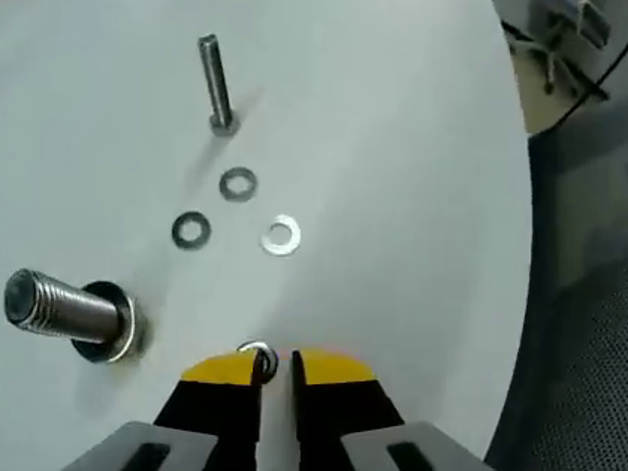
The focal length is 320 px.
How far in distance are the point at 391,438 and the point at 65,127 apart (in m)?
0.244

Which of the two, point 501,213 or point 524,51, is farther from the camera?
point 524,51

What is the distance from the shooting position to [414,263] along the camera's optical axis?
15.0cm

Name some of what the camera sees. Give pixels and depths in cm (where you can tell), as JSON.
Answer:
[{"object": "slim bolt", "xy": [214, 81], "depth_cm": 13.1}, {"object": "white table", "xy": [373, 71], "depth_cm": 19.6}, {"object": "thick threaded stud", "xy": [62, 308], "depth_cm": 7.3}, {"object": "washer", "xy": [268, 364]}]

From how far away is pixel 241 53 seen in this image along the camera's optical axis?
0.192 m

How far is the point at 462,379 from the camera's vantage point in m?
0.132

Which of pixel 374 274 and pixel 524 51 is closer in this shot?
pixel 374 274

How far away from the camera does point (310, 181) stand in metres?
0.160

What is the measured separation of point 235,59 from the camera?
7.47 inches

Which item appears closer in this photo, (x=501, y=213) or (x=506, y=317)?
(x=506, y=317)

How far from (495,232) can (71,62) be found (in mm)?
349

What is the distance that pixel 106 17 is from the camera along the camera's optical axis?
0.210 m

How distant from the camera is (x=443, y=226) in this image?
15.9 cm

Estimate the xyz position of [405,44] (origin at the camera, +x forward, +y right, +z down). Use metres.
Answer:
(0.215, 0.079, -0.151)

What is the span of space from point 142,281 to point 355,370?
0.339 ft

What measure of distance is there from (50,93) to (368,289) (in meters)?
0.275

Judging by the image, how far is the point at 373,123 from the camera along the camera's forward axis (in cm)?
17.8

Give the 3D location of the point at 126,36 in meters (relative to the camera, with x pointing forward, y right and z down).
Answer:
(0.197, -0.158, -0.171)
